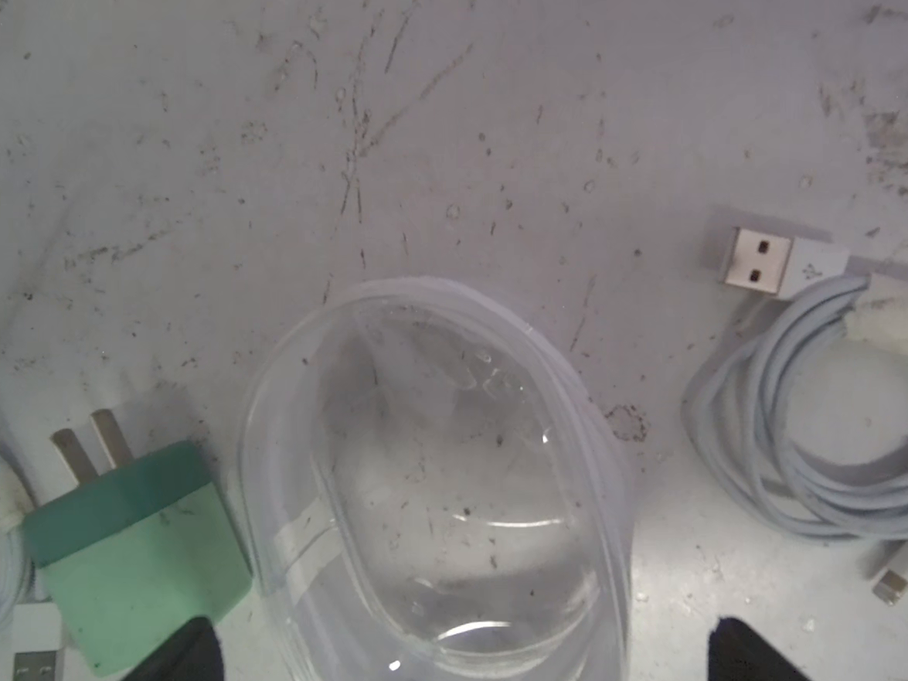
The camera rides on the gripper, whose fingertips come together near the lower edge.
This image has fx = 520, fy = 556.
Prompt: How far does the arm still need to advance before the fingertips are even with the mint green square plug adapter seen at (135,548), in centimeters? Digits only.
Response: 3.3

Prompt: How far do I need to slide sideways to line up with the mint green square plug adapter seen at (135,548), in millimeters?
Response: 83 left

